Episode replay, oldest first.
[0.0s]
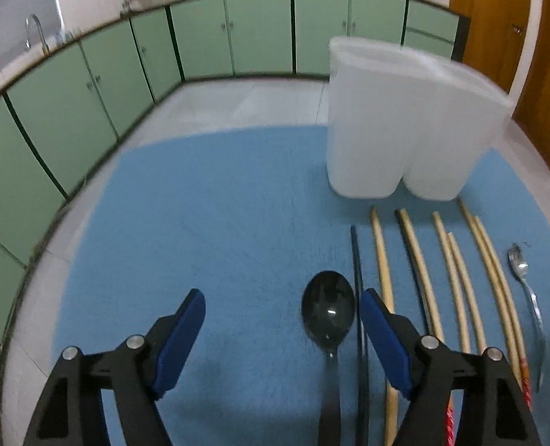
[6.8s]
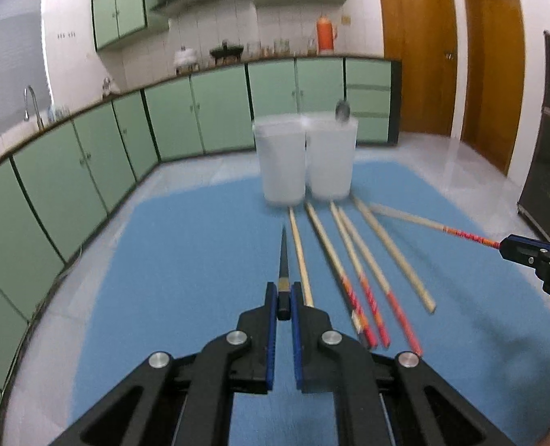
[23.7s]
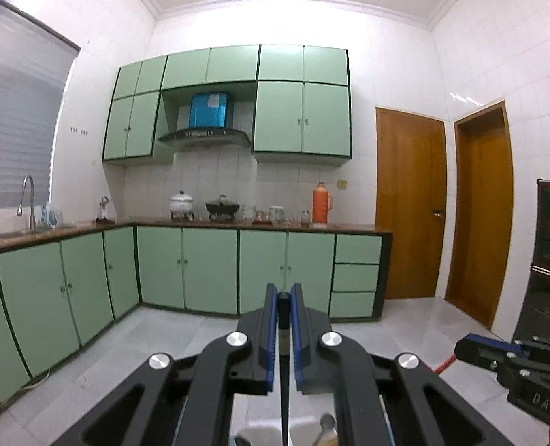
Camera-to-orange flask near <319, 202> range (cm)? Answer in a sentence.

The estimated depth of the orange flask near <319, 202> from the camera is 188.5 cm.

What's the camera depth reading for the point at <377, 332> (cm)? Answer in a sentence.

The camera sees the point at <377, 332> at a depth of 170.5 cm.

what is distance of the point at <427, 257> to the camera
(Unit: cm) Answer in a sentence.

Measured from the camera, the point at <427, 257> is 234.1 cm away.

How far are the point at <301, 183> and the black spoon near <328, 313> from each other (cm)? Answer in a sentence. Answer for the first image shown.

The segment joining the point at <301, 183> and the black spoon near <328, 313> has a length of 12.6 cm.

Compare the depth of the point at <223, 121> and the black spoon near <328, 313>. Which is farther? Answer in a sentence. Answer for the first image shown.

Of the point at <223, 121> and the black spoon near <328, 313>, the camera is farther from the point at <223, 121>.

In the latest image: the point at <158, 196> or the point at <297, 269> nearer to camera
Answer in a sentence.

For the point at <158, 196> versus the point at <297, 269>, closer to the camera is the point at <297, 269>.

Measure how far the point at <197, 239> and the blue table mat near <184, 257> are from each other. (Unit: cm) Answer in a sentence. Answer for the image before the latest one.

The point at <197, 239> and the blue table mat near <184, 257> sit about 3.7 cm from each other.

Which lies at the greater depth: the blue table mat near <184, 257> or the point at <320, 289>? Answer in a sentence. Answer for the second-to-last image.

Comparing the point at <320, 289> and the blue table mat near <184, 257>, the more distant object is the blue table mat near <184, 257>.

